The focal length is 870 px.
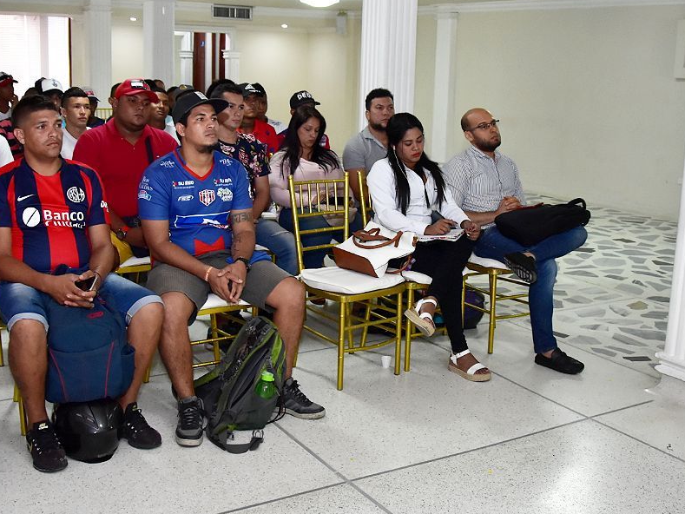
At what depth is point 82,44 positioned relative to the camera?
13.4 metres

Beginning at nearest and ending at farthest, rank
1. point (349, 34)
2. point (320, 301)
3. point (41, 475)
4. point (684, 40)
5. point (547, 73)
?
1. point (41, 475)
2. point (320, 301)
3. point (684, 40)
4. point (547, 73)
5. point (349, 34)

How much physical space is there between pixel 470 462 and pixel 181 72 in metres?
14.2

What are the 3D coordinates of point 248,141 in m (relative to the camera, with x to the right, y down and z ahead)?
(-0.52, -0.64, 4.79)

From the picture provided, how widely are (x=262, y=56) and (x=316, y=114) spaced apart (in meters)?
11.3

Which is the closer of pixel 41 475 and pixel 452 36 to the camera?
pixel 41 475

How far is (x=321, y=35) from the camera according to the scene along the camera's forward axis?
15561mm

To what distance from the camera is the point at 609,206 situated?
10.1 m

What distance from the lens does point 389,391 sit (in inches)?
159

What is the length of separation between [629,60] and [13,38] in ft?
32.0

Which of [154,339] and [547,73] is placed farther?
[547,73]

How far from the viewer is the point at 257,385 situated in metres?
3.39

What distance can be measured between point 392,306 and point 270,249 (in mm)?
768

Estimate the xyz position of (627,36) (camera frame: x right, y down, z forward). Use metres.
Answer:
(3.24, -2.52, 9.68)

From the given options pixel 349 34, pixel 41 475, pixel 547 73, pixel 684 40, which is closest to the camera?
pixel 41 475

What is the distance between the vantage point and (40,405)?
3.20 meters

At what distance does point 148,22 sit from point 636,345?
6.96m

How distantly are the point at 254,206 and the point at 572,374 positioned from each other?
1.91m

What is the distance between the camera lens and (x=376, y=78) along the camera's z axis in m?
5.70

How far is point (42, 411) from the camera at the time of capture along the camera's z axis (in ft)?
10.6

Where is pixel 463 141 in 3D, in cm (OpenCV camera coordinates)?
(169, -161, 1199)

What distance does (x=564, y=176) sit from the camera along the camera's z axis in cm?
1069
